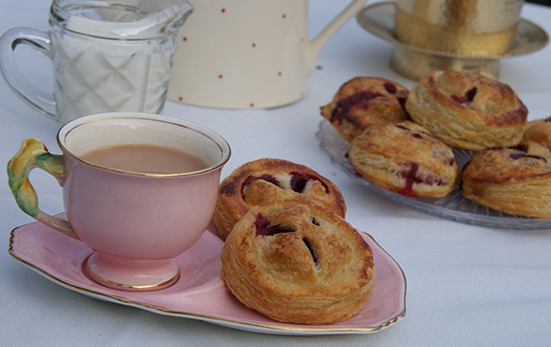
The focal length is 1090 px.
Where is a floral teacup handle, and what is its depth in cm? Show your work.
Location: (24, 187)
Endpoints: (24, 140), (49, 226)
Size in the image = √((49 - 24)² + (226 - 140)²) = 90 px
Physical size ≈ 4.2 cm
Distance = focal length · physical size / size in the image = 1090 · 4.2 / 90 = 50.9 cm
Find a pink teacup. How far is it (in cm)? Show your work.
Location: (127, 196)
Endpoints: (7, 165), (211, 216)
Size in the image = √((211 - 7)² + (216 - 165)²) = 210 px
Physical size ≈ 9.8 cm
Distance = focal length · physical size / size in the image = 1090 · 9.8 / 210 = 50.9 cm
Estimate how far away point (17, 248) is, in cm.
51.9
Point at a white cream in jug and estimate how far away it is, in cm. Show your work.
Location: (109, 75)
Endpoints: (55, 76), (169, 72)
Size in the image = √((169 - 55)² + (76 - 72)²) = 114 px
Physical size ≈ 7.2 cm
Distance = focal length · physical size / size in the image = 1090 · 7.2 / 114 = 68.8 cm
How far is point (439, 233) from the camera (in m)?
0.651
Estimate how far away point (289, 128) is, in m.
0.801
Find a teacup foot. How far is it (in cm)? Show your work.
Location: (131, 272)
Endpoints: (82, 266), (178, 276)
Size in the image = √((178 - 82)² + (276 - 266)²) = 97 px
Physical size ≈ 4.6 cm
Distance = focal length · physical size / size in the image = 1090 · 4.6 / 97 = 51.7 cm
